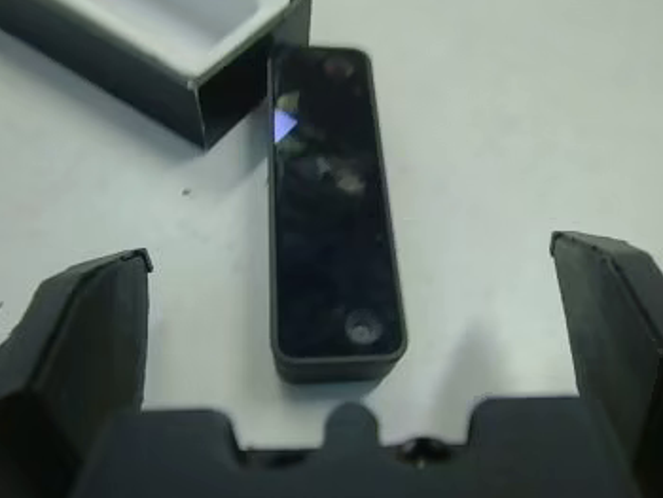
Operator: Which is closest to the camera between the point at (133, 105) and the point at (440, 69)?
Robot: point at (133, 105)
Operator: distance camera the point at (103, 271)
Report lengths in centimetres.
Robot: 9.8
Operator: Roughly how far is the point at (440, 69) from the point at (133, 105) in the actual scene (centimetres)?
Robot: 9.0
Operator: What distance separates the point at (243, 142) from the camera (centimetres)?
Robot: 15.0
